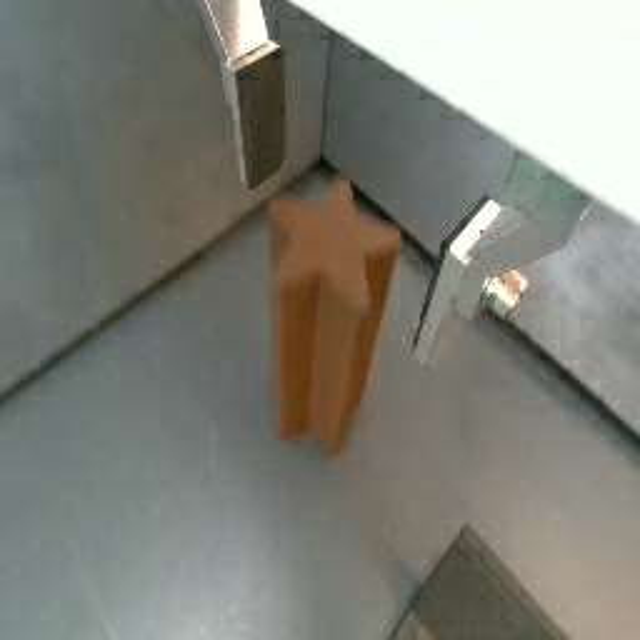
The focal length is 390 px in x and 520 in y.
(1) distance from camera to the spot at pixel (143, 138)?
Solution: approximately 24.7 centimeters
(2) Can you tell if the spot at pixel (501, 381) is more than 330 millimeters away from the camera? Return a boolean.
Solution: false
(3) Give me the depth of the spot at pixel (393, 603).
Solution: approximately 18.6 centimeters
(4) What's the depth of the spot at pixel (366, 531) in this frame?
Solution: approximately 20.1 centimeters
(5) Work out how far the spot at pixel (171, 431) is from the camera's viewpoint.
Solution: approximately 21.9 centimeters
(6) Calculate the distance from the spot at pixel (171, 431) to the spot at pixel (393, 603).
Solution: approximately 13.4 centimeters
